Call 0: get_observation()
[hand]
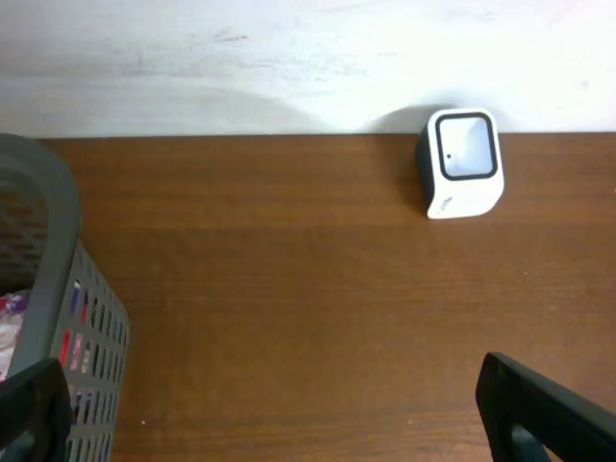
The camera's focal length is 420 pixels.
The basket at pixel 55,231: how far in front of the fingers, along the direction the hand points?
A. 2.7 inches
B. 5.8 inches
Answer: B
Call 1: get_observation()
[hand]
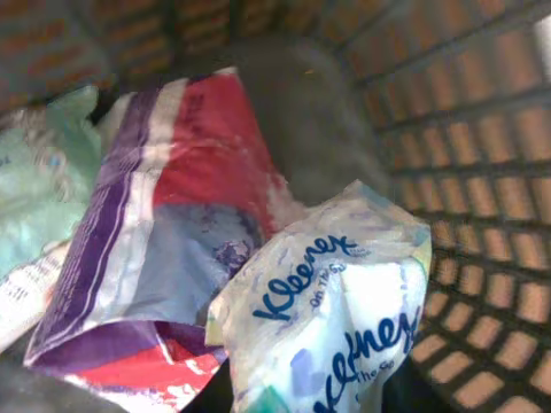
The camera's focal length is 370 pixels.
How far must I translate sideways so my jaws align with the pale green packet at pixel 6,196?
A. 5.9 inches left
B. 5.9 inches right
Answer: A
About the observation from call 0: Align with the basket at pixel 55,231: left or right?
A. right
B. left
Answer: B
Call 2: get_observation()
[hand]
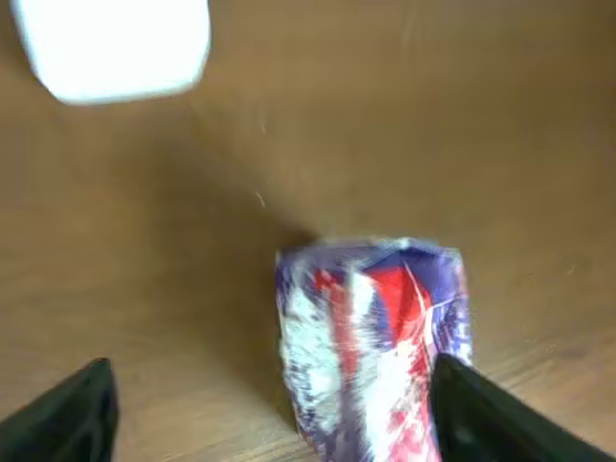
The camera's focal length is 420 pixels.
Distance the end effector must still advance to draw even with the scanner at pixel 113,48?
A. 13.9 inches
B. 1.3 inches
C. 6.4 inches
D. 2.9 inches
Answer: C
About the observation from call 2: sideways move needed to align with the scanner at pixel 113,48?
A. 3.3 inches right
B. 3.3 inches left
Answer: B
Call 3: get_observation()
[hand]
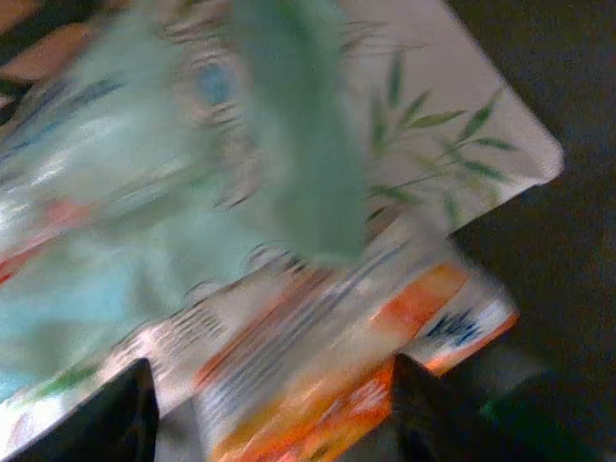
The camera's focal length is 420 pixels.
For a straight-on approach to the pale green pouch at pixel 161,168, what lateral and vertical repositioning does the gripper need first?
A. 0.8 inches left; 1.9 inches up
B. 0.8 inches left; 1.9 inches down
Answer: A
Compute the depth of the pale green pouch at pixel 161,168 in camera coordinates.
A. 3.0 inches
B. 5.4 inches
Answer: A
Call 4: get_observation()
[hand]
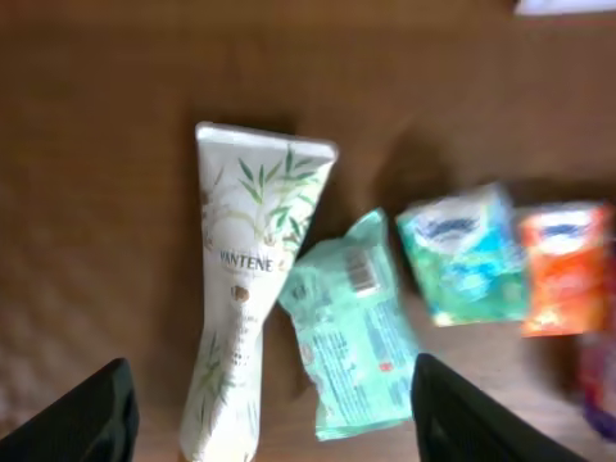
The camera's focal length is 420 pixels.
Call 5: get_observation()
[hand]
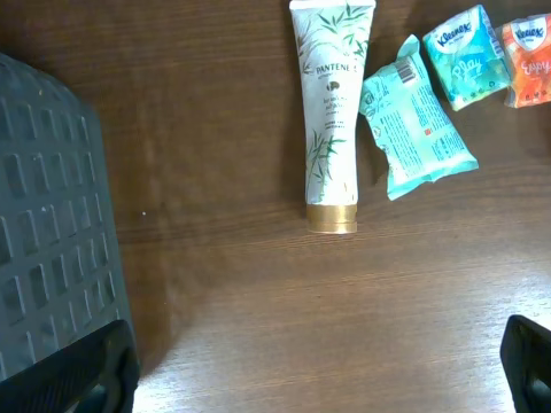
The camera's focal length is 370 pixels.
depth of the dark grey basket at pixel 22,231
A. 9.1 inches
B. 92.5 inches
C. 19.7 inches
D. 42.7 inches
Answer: A
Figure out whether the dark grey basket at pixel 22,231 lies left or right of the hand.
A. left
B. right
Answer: A
